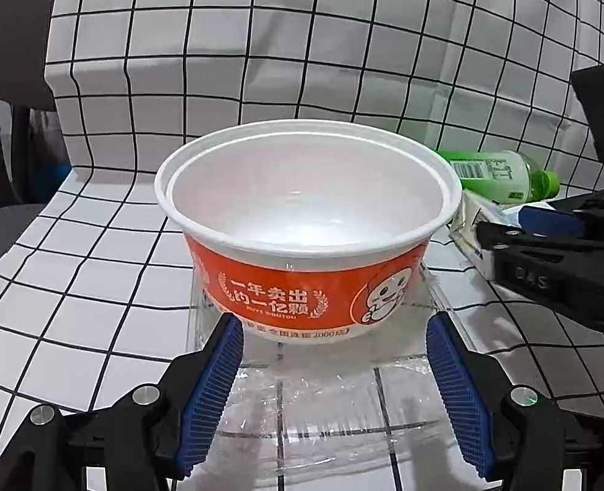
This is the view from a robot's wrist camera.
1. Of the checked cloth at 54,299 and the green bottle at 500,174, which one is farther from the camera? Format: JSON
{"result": "green bottle"}
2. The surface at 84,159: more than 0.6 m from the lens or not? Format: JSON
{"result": false}
